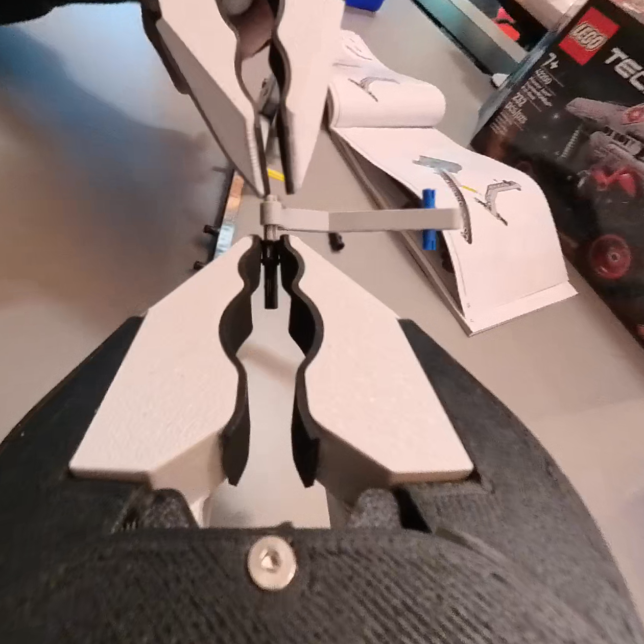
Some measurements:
Which has the larger distance to the camera, the spot at pixel column 64, row 354 or the spot at pixel column 406, row 477? Return JSON.
Answer:
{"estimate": "spot at pixel column 64, row 354"}
I'd like to know which is nearer the camera: the spot at pixel column 275, row 525 or the spot at pixel column 153, row 405. Return JSON.
Answer:
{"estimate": "spot at pixel column 153, row 405"}
Estimate the camera's range to the spot at pixel column 108, row 312. In inches, please. Return JSON.
Answer:
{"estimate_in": 7}
How far is the spot at pixel column 204, row 341 from me, looking through this camera? In inches, please. Return JSON.
Answer:
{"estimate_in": 3}
